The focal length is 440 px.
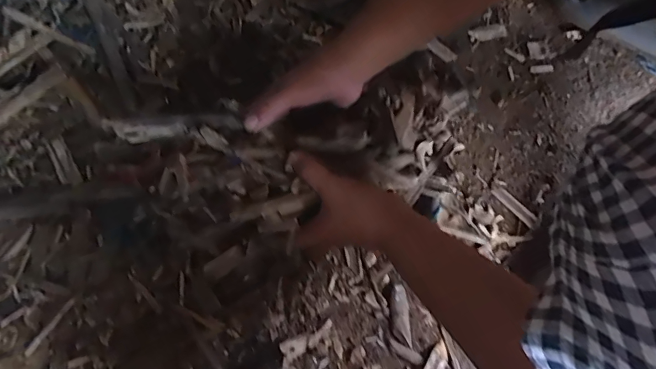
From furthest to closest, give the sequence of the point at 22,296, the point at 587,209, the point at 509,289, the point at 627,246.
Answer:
the point at 22,296 > the point at 509,289 > the point at 587,209 > the point at 627,246

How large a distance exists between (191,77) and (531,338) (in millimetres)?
478

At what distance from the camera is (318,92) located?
427 mm

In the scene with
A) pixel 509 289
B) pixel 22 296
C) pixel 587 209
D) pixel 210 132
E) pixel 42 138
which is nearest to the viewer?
pixel 587 209

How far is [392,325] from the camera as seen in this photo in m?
0.491

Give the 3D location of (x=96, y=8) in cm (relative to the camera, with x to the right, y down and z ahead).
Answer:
(-30.2, -23.0, 57.3)

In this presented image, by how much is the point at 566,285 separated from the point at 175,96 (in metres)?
0.470

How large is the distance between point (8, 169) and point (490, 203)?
0.569 meters

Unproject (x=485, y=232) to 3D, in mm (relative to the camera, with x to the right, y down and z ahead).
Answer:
(189, 58, 526)

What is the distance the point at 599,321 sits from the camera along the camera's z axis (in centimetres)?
16.8

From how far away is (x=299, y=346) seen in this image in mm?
468

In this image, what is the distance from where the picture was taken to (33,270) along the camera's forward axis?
18.06 inches

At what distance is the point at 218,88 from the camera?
555mm

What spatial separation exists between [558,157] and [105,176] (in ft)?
1.787

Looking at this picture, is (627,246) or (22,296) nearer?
(627,246)

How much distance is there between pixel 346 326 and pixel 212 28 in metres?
0.414

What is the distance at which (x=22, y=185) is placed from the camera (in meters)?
0.505

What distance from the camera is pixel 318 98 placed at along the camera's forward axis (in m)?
0.433

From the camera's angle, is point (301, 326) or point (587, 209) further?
point (301, 326)

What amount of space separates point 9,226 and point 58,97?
16.6 centimetres

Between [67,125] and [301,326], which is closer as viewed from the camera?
[301,326]

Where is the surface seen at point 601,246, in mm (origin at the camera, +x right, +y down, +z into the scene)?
(102, 23, 165)

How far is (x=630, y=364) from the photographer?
0.511ft
